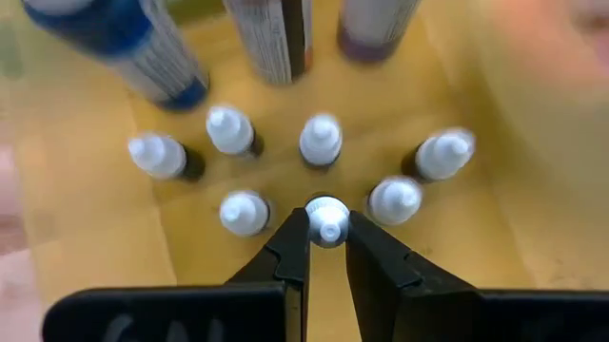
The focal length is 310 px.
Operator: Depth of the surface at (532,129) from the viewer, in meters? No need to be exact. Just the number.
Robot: 0.14
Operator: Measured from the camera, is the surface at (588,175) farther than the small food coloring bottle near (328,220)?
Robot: Yes
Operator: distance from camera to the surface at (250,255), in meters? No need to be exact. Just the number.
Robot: 0.15
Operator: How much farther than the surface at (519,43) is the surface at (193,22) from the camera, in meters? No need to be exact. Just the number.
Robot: 0.03
